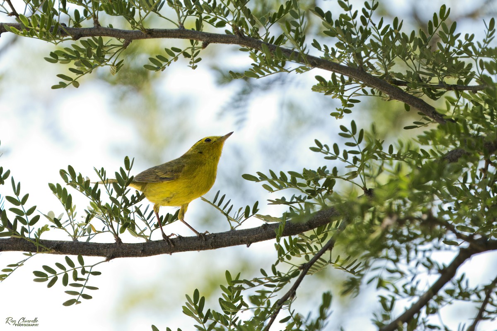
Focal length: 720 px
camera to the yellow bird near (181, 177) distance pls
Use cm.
About 50.1 cm.

